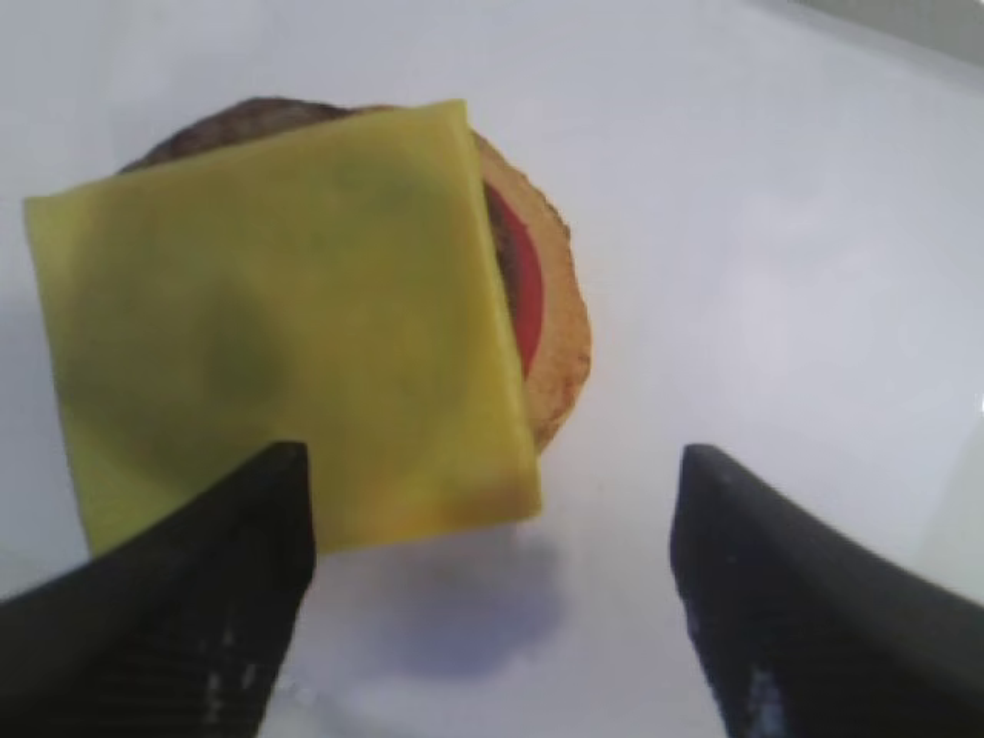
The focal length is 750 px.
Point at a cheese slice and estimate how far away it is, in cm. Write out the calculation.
Pixel: (295, 285)
Edge pixels: (57, 387), (505, 305)
Apparent size = √((505 − 57)² + (387 − 305)²) = 455 px
Physical size ≈ 9.1 cm
Distance from the camera = focal length × physical size ÷ apparent size = 750 × 9.1 ÷ 455 = 15.0 cm
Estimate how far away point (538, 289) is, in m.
0.160
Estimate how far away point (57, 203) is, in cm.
15.0
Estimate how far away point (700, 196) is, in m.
0.182
